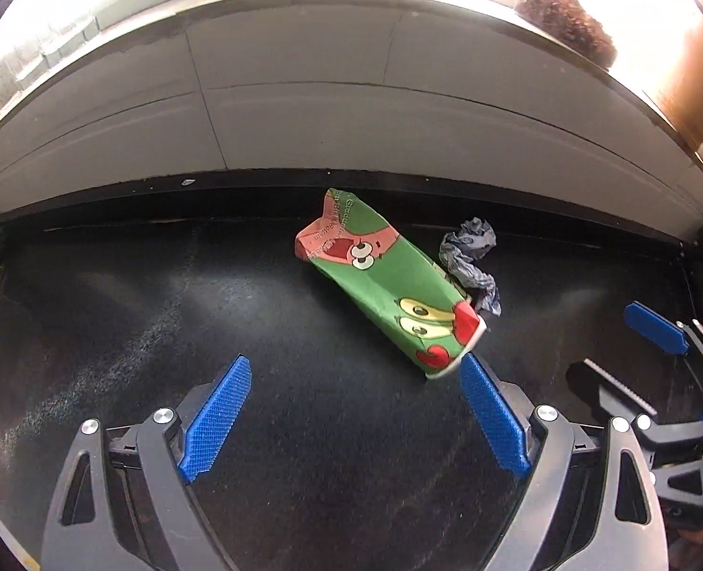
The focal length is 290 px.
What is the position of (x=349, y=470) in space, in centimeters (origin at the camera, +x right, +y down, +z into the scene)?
(-0.2, 12.1, 16.3)

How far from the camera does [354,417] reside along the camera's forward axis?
17.7 cm

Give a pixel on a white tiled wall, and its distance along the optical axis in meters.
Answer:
(303, 126), 0.167 meters

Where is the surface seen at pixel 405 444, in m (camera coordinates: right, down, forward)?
(0.036, 0.106, 0.171)

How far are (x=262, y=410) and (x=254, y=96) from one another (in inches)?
7.85

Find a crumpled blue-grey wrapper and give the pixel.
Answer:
(470,263)

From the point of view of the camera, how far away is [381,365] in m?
0.192

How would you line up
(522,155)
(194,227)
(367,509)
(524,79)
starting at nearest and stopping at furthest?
(524,79) → (367,509) → (522,155) → (194,227)

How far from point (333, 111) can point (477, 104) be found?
9.1 cm

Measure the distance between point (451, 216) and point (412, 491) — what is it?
212 mm

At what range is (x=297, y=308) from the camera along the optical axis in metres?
0.204

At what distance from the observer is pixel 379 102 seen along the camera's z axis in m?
0.149

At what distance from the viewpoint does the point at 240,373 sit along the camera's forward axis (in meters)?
0.104

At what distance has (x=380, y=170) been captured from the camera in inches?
8.06

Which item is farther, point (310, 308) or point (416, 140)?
point (310, 308)

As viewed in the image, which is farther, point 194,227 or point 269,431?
point 194,227

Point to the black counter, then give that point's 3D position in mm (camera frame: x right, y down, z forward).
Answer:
(208, 301), at (-108, 12, 201)

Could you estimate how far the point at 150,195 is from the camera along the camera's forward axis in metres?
0.195

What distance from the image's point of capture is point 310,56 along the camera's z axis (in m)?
0.120

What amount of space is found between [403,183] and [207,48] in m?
0.163
